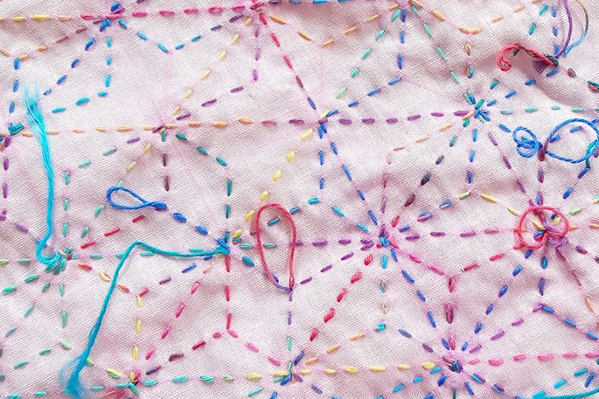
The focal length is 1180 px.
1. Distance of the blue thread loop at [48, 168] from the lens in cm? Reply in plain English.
It's roughly 37.2 cm from the lens.
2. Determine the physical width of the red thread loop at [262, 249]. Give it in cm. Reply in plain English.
1.3 cm, roughly.
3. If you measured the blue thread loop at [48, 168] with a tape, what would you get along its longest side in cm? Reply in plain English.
5.7 cm or so.
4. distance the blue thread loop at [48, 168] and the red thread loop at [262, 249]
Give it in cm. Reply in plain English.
Approximately 7.2 cm.
